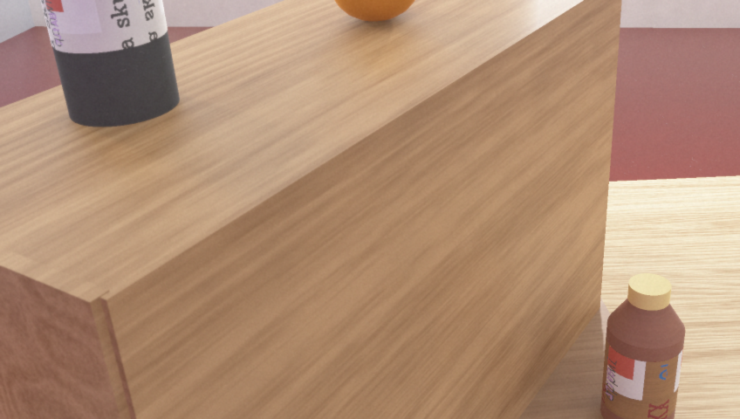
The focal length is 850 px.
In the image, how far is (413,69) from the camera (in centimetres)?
49.4

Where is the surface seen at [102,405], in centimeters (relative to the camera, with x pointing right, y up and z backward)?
(-10.1, -7.4, -32.1)

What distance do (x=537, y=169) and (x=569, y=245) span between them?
0.118 m

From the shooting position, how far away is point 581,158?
675 millimetres

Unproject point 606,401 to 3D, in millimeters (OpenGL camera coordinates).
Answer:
(186, -151, -664)

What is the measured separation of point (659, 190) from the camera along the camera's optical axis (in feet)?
3.348

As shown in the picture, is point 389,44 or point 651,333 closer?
point 389,44

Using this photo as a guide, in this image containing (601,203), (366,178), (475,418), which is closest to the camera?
(366,178)

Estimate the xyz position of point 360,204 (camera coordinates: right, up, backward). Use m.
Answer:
(-0.005, 0.002, -0.418)

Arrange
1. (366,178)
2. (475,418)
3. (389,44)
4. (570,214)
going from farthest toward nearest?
(570,214) → (475,418) → (389,44) → (366,178)

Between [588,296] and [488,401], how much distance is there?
0.199m

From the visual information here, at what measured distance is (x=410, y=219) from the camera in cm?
46.3

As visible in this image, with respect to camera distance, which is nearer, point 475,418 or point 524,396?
point 475,418

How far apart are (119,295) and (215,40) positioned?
31.4 centimetres

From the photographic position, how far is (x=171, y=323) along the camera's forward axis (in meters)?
0.324

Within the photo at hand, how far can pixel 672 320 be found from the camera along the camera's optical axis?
2.038 feet

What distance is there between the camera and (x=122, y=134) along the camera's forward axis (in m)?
0.433

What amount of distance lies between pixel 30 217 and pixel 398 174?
181 mm

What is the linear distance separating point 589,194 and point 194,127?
38.9 centimetres

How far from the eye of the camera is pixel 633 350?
0.621m

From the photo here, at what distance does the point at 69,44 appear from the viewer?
0.426 metres

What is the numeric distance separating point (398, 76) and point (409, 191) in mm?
73

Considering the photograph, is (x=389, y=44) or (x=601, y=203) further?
(x=601, y=203)
